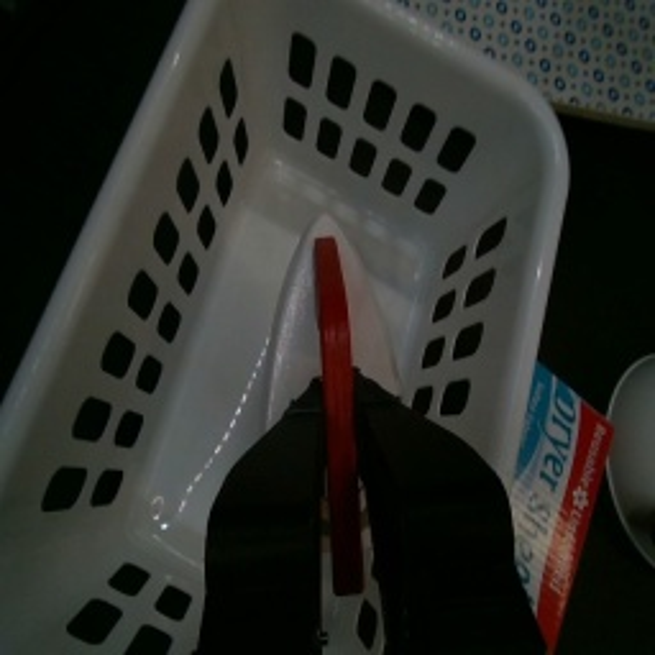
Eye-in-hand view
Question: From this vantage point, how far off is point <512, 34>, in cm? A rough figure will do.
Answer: 33 centimetres

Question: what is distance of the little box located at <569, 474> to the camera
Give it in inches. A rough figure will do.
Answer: 10 inches

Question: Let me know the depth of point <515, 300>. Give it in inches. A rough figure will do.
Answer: 7 inches

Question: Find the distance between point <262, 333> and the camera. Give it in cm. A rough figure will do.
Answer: 27 centimetres

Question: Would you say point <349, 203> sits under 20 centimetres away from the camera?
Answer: nope

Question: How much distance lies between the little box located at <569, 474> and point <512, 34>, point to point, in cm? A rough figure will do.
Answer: 27 centimetres

